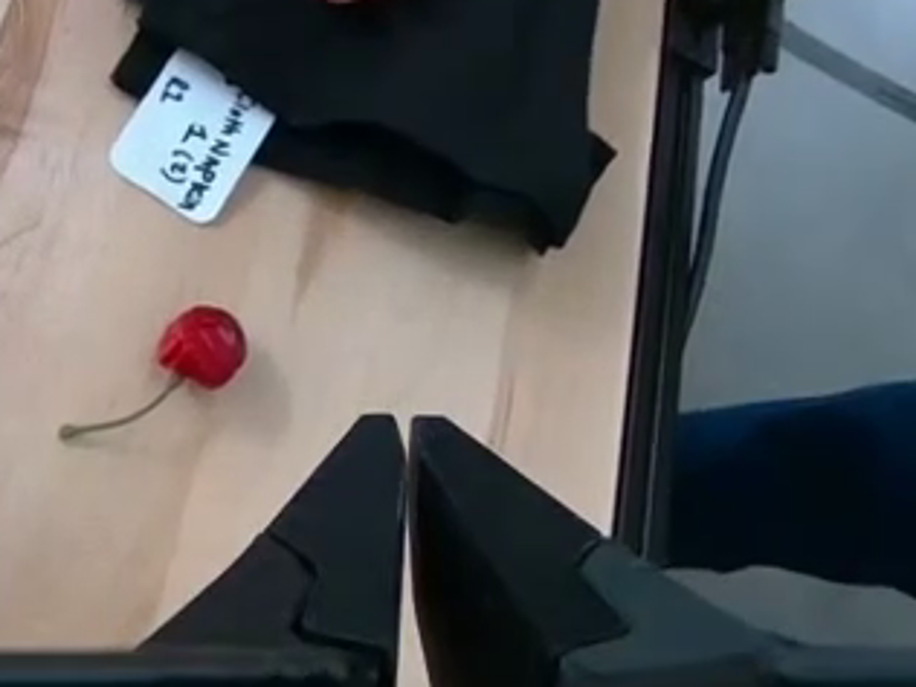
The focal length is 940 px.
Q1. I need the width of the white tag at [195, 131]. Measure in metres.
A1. roughly 0.035 m

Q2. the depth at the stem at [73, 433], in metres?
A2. roughly 0.250 m

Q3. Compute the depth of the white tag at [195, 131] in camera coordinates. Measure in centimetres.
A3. roughly 28.1 cm

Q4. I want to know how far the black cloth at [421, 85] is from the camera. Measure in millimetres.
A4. roughly 293 mm

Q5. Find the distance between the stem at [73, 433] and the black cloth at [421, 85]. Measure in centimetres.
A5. roughly 14.7 cm

